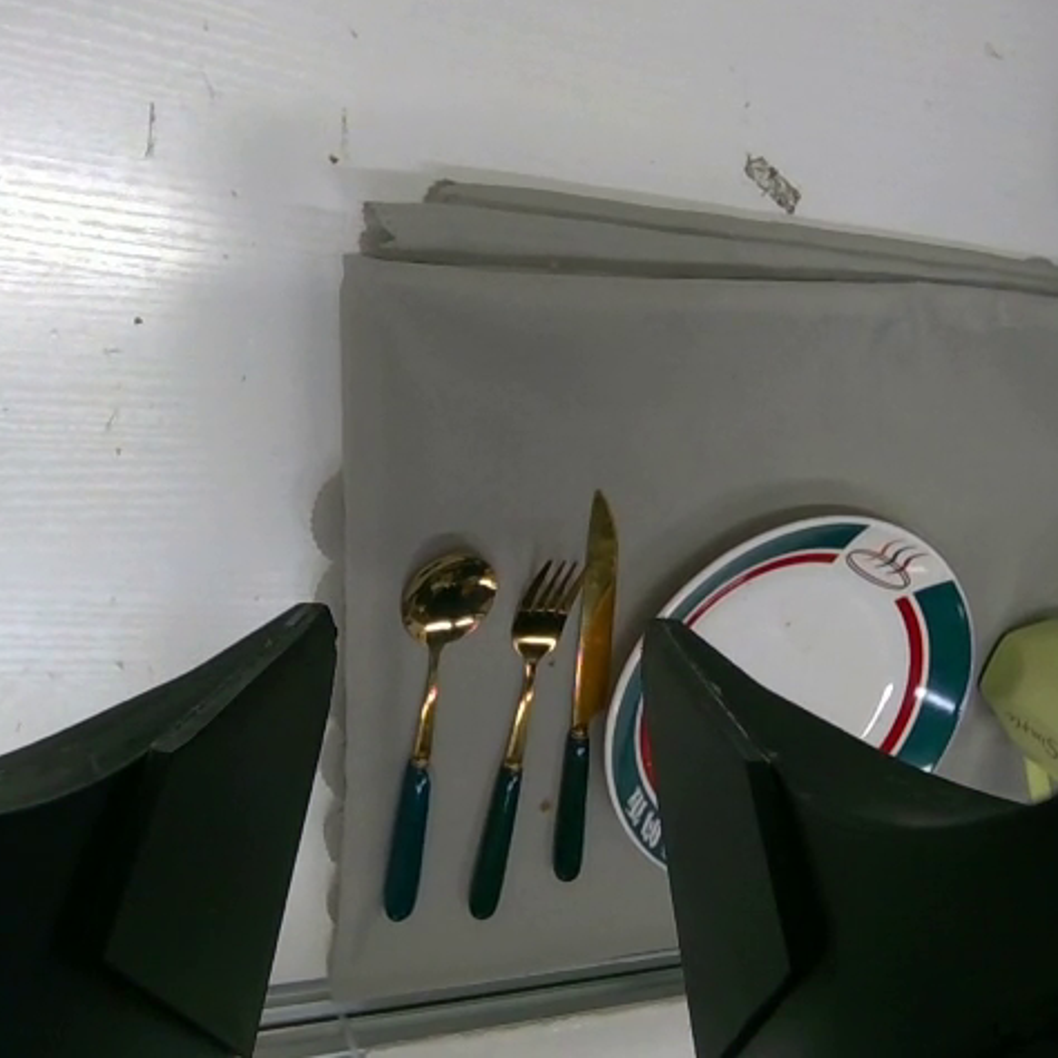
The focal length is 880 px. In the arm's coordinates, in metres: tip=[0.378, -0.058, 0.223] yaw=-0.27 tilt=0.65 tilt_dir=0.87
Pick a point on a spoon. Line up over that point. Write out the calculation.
Spoon: pixel (451, 590)
Going straight down, the gripper lands at: (347, 429)
Error right in the picture ≈ 0.038 m
Error up in the picture ≈ -0.067 m
Picture right, in the arm's axes = (cos(yaw), sin(yaw)) = (cos(-0.27), sin(-0.27)) = (0.964, -0.267)
Picture up, in the arm's axes = (-sin(yaw), cos(yaw)) = (0.267, 0.964)
Move = error right × picture right + error up × picture up = 0.038 × (0.964, -0.267) + (-0.067) × (0.267, 0.964) = (0.019, -0.075) m
New position = tip + move = (0.378, -0.058) + (0.019, -0.075) = (0.397, -0.133) m
Distance to move = √(0.019² + (-0.075)²) = 0.077 m
Already lined up (within 0.02 m)? 0.077 ≥ 0.02, so no
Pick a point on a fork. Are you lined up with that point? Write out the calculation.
Fork: pixel (541, 617)
Going straight down, the gripper lands at: (347, 429)
Error right in the picture ≈ 0.079 m
Error up in the picture ≈ -0.087 m
Picture right, in the arm's axes = (cos(yaw), sin(yaw)) = (cos(-0.27), sin(-0.27)) = (0.964, -0.267)
Picture up, in the arm's axes = (-sin(yaw), cos(yaw)) = (0.267, 0.964)
Move = error right × picture right + error up × picture up = 0.079 × (0.964, -0.267) + (-0.087) × (0.267, 0.964) = (0.053, -0.105) m
New position = tip + move = (0.378, -0.058) + (0.053, -0.105) = (0.431, -0.163) m
Distance to move = √(0.053² + (-0.105)²) = 0.118 m
Lined up (within 0.02 m)? 0.118 ≥ 0.02, so no
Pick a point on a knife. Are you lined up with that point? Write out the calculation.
Knife: pixel (599, 576)
Going straight down, the gripper lands at: (347, 429)
Error right in the picture ≈ 0.107 m
Error up in the picture ≈ -0.072 m
Picture right, in the arm's axes = (cos(yaw), sin(yaw)) = (cos(-0.27), sin(-0.27)) = (0.964, -0.267)
Picture up, in the arm's axes = (-sin(yaw), cos(yaw)) = (0.267, 0.964)
Move = error right × picture right + error up × picture up = 0.107 × (0.964, -0.267) + (-0.072) × (0.267, 0.964) = (0.084, -0.098) m
New position = tip + move = (0.378, -0.058) + (0.084, -0.098) = (0.462, -0.156) m
Distance to move = √(0.084² + (-0.098)²) = 0.129 m
Lined up (within 0.02 m)? 0.129 ≥ 0.02, so no
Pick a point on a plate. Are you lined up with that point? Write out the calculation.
Plate: pixel (838, 610)
Going straight down, the gripper lands at: (347, 429)
Error right in the picture ≈ 0.231 m
Error up in the picture ≈ -0.101 m
Picture right, in the arm's axes = (cos(yaw), sin(yaw)) = (cos(-0.27), sin(-0.27)) = (0.964, -0.267)
Picture up, in the arm's axes = (-sin(yaw), cos(yaw)) = (0.267, 0.964)
Move = error right × picture right + error up × picture up = 0.231 × (0.964, -0.267) + (-0.101) × (0.267, 0.964) = (0.196, -0.159) m
New position = tip + move = (0.378, -0.058) + (0.196, -0.159) = (0.574, -0.217) m
Distance to move = √(0.196² + (-0.159)²) = 0.252 m
Lined up (within 0.02 m)? 0.252 ≥ 0.02, so no
